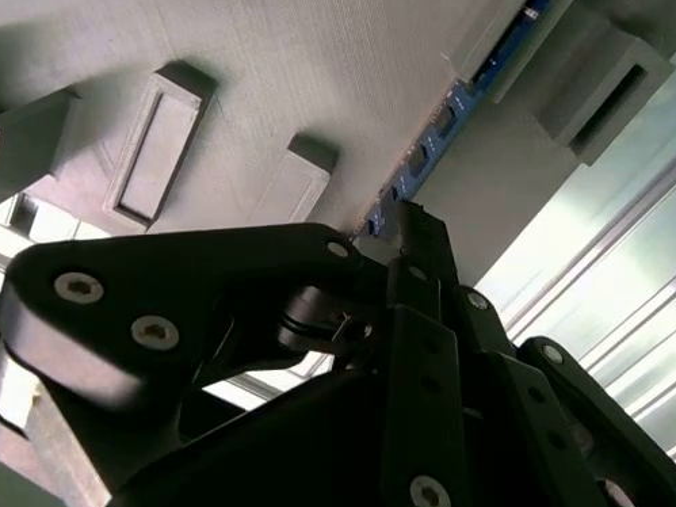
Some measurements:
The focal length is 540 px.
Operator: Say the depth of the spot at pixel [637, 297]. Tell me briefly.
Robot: From the lens, the spot at pixel [637, 297] is about 0.214 meters away.
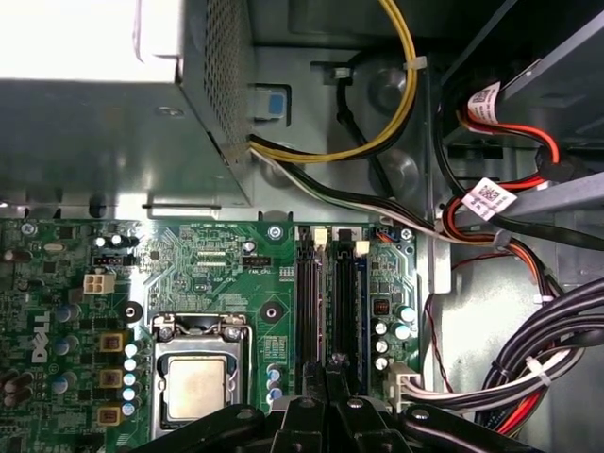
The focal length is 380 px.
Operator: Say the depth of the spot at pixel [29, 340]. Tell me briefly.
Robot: From the lens, the spot at pixel [29, 340] is about 0.196 meters away.
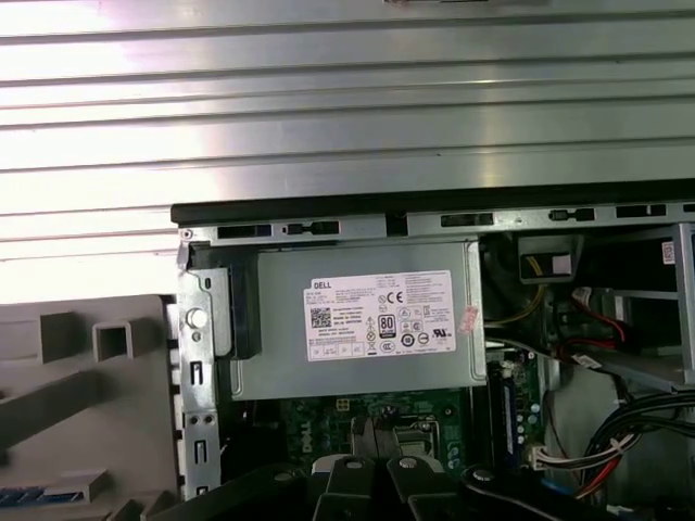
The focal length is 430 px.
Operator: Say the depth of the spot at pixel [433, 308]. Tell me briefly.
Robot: From the lens, the spot at pixel [433, 308] is about 0.225 meters away.
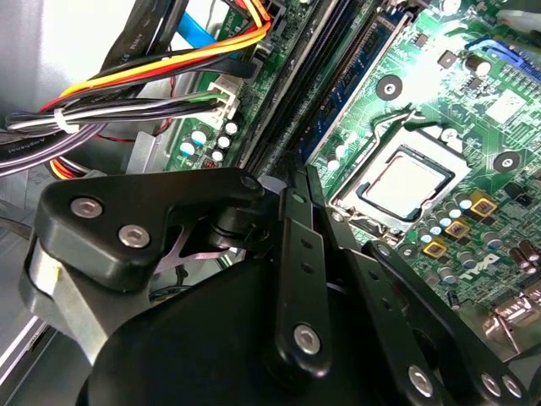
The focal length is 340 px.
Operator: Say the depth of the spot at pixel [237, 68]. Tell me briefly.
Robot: From the lens, the spot at pixel [237, 68] is about 0.125 meters away.
